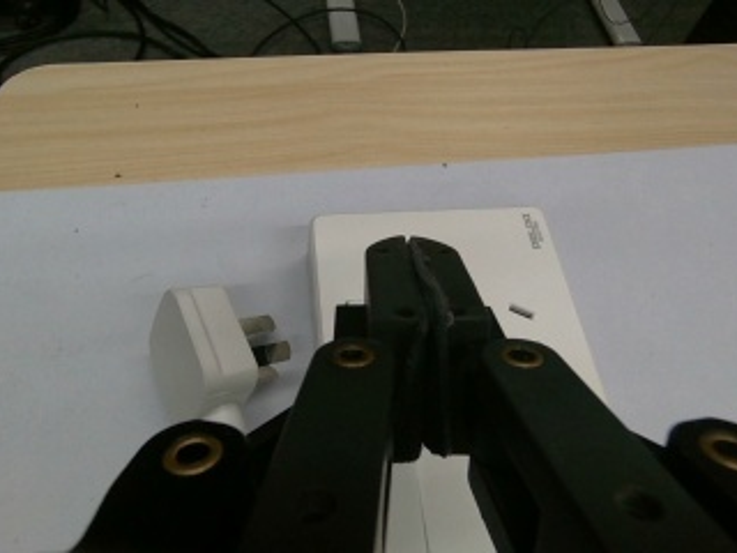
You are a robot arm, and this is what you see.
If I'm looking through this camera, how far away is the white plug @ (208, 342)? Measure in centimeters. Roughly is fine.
13 centimeters.
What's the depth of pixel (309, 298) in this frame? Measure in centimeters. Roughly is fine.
18 centimeters.
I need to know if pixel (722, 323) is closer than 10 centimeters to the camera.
No.
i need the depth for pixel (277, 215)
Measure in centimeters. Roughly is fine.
20 centimeters.
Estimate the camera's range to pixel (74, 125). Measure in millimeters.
237 millimeters.
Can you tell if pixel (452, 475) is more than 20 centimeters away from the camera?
No.
